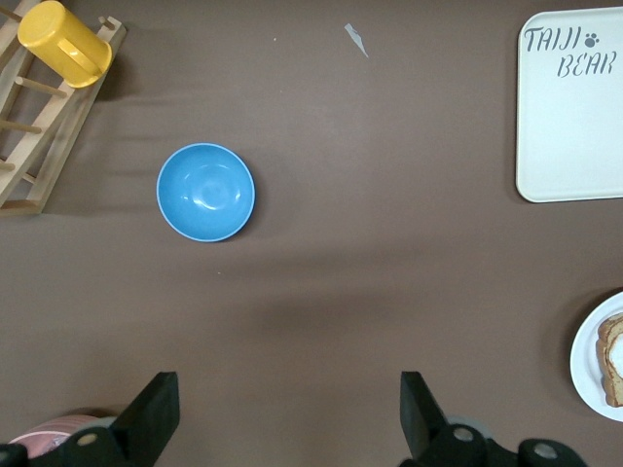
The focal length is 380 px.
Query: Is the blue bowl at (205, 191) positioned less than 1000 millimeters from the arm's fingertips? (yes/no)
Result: Yes.
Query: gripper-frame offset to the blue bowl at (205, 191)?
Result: Left: 150 millimeters, up: 96 millimeters and forward: 399 millimeters.
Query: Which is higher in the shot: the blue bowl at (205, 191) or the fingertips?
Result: The blue bowl at (205, 191).
